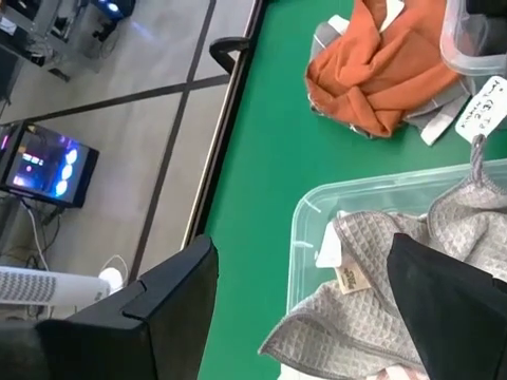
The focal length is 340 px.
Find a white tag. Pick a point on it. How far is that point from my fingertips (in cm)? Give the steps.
Where the fingertips would meet: at (302, 252), depth ≈ 11.0 cm
White tag: at (487, 106), depth ≈ 23.2 cm
Ahead = object depth − fingertip depth = 23.2 − 11.0 = 12.2 cm
Right of the fingertips ≈ 13.8 cm
Down from the fingertips ≈ -7.8 cm
Total distance = √(ahead² + right² + down²) = √(12.2² + 13.8² + (-7.8)²) = 20.0 cm
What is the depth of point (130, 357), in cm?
5.3
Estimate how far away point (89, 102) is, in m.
2.969
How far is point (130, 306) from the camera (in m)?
0.062
